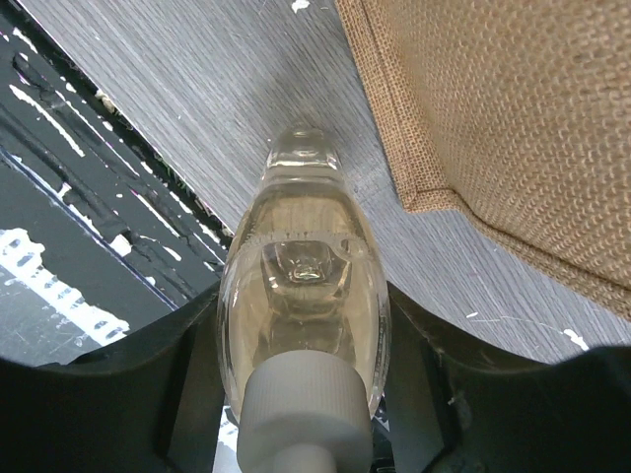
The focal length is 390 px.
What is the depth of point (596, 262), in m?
0.111
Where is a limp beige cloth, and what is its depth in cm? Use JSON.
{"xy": [500, 99], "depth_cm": 11.4}
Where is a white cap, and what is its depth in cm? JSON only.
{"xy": [306, 418], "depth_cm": 7.8}
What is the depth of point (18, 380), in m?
0.043
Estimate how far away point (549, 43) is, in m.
0.093
